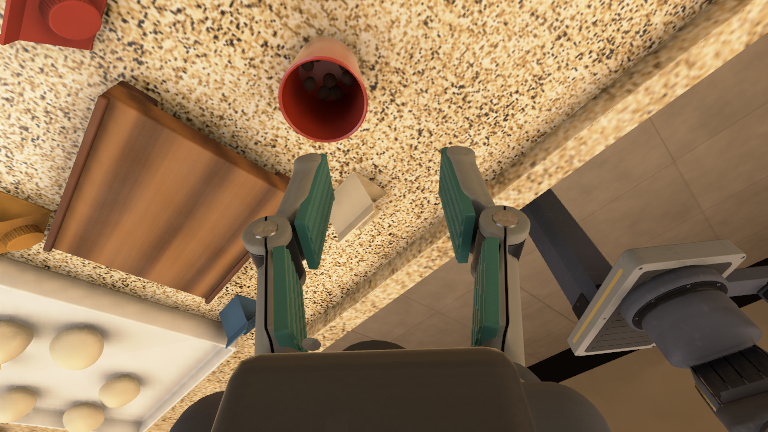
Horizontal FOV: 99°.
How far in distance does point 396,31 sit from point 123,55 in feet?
0.749

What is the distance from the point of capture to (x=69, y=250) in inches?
14.39

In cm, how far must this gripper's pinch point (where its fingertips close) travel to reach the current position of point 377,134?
21.8

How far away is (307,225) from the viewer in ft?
0.353

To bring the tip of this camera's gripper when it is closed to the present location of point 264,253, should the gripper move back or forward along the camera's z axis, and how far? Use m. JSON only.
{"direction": "back", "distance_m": 0.039}

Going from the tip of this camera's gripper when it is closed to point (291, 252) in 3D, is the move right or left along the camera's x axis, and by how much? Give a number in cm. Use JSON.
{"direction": "left", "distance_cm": 3.0}

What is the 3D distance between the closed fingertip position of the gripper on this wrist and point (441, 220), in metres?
0.300

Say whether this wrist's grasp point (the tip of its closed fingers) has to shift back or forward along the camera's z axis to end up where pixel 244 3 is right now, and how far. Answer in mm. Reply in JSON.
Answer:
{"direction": "forward", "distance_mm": 121}

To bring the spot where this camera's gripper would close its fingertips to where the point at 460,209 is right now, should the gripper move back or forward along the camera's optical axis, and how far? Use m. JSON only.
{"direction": "back", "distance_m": 0.027}

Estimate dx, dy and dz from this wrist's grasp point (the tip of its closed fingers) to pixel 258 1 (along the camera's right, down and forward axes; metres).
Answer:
(-0.099, -0.158, 0.121)

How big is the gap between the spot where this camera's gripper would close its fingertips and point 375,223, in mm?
288

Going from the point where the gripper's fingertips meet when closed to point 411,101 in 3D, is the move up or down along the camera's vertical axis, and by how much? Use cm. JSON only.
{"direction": "up", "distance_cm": 10.2}

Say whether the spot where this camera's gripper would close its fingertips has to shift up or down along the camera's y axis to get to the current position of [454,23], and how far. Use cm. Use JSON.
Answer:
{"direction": "up", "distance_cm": 15.3}

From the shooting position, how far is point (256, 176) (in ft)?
1.071

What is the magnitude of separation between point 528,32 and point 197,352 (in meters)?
0.675

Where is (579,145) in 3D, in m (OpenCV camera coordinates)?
(0.200, -0.072, 0.336)

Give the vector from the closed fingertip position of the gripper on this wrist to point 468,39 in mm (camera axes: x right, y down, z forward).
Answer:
(74, -145, 153)

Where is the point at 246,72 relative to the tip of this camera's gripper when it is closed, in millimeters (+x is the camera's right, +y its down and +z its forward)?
(-122, -117, 154)

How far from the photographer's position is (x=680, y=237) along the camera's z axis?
1.987m

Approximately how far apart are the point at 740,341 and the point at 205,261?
647 mm
